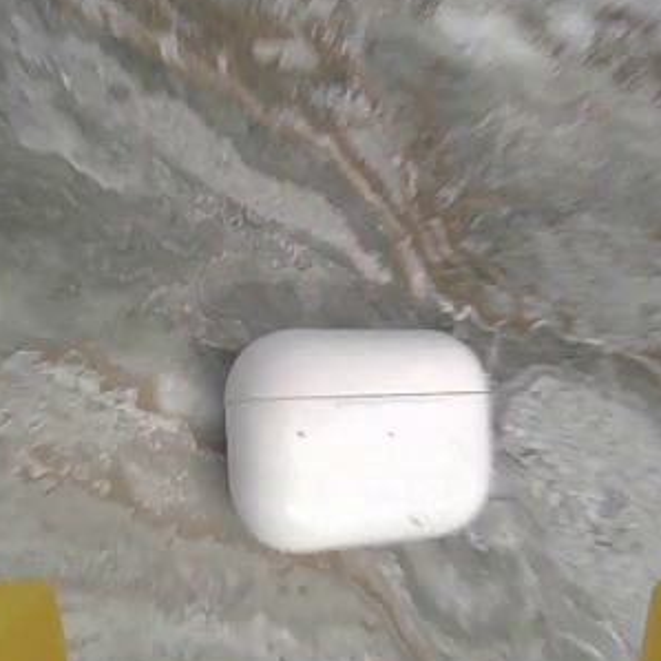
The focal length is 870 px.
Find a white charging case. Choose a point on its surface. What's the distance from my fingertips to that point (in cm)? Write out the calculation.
Where the fingertips would meet: pixel (342, 624), depth ≈ 9.3 cm
White charging case: pixel (357, 425), depth ≈ 17.4 cm
Ahead = object depth - fingertip depth = 17.4 - 9.3 = 8.1 cm
Right of the fingertips ≈ 0.5 cm
Down from the fingertips ≈ -1.0 cm
Total distance = √(ahead² + right² + down²) = √(8.1² + 0.5² + (-1.0)²) = 8.2 cm
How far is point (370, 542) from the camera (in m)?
0.176
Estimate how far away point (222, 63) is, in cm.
19.8
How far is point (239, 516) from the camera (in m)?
0.173
